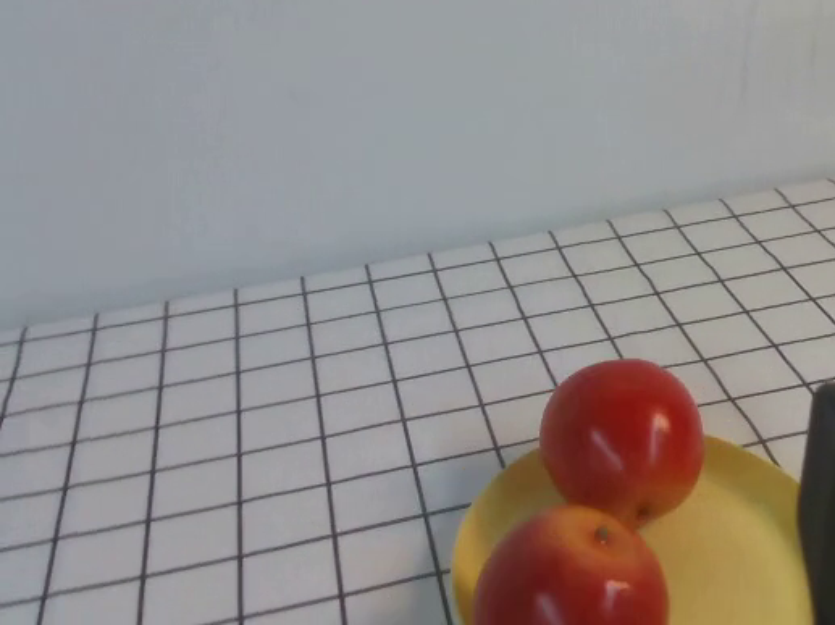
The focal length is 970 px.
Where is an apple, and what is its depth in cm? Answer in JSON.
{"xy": [569, 567], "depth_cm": 38.3}
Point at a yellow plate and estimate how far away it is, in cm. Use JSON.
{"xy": [727, 548], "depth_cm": 48.7}
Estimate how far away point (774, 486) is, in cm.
50.4
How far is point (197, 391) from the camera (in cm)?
64.2
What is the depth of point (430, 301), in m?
0.707
